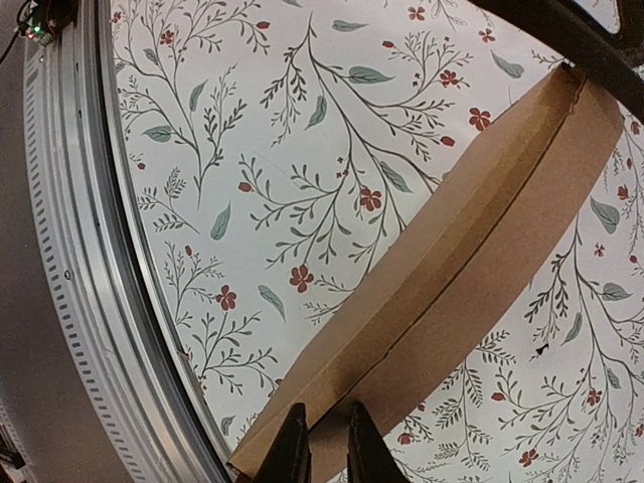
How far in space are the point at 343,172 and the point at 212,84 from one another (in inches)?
5.11

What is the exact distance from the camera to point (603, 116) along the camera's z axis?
0.257ft

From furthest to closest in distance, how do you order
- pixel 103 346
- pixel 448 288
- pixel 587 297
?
pixel 103 346 → pixel 587 297 → pixel 448 288

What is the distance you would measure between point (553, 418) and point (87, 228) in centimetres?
45.6

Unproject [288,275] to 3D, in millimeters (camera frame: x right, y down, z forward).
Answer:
(-25, 26, 245)

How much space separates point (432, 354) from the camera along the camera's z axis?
96 millimetres

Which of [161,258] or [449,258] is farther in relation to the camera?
[161,258]

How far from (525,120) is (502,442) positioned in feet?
0.84

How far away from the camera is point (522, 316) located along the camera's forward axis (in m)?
0.21

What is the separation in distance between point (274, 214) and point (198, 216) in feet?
0.21

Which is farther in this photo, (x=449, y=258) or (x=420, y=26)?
(x=420, y=26)

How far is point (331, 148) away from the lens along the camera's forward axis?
9.14 inches

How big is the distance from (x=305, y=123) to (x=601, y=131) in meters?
0.19

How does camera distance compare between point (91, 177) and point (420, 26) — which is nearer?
point (420, 26)

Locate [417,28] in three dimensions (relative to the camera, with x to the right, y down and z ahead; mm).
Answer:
(68, -154, 213)

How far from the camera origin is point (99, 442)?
12.28 inches

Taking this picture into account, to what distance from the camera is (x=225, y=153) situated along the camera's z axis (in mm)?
248

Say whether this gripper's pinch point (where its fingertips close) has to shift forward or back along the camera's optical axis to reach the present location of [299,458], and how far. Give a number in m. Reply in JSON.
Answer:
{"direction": "back", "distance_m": 0.024}

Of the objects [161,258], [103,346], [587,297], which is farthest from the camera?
[103,346]

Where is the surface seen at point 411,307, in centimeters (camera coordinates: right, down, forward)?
(2.6, 2.0, 9.8)

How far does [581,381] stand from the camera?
8.08 inches

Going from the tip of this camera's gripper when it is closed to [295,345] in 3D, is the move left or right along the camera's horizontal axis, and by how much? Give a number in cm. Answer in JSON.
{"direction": "left", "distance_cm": 2.2}

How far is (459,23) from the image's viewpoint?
0.675ft

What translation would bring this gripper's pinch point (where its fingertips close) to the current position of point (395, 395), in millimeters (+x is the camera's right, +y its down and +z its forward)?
(22, -3, 6)

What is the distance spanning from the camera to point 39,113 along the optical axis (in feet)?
0.96

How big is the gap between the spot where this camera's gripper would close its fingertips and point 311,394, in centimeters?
1.3

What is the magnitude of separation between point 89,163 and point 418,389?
1.116 feet
